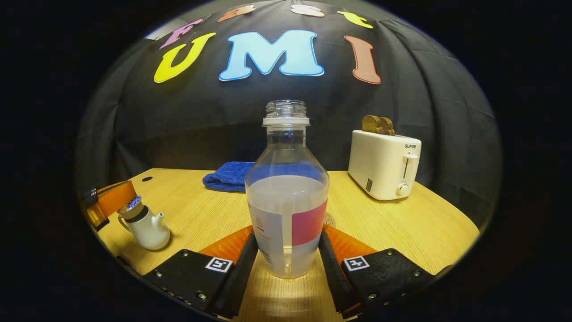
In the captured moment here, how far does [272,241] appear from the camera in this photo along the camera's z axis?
0.084 m

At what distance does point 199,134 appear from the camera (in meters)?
0.440

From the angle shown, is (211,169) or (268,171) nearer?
(268,171)

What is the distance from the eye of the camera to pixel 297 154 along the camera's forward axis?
0.281 feet

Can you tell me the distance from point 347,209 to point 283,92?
1.359 feet

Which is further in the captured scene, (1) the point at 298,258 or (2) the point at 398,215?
(2) the point at 398,215

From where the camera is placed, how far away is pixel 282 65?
1.207 feet

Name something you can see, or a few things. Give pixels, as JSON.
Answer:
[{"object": "bench", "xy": [402, 223]}, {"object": "teapot", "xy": [145, 228]}, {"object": "water bottle", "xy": [287, 197]}]

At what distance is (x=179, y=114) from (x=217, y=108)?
18.5cm

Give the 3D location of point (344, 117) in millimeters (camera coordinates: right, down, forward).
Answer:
(200, -185, 440)

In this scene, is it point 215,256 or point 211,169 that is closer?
point 215,256

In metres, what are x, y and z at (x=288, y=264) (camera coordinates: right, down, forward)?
(0.001, 0.096, 0.093)

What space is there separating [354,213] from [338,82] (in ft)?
1.522

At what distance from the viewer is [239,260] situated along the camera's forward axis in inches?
2.76

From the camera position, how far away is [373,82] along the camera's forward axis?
39.8cm

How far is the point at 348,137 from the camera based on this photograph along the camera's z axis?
1.522 ft

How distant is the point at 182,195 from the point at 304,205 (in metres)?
0.368

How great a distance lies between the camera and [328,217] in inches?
9.28
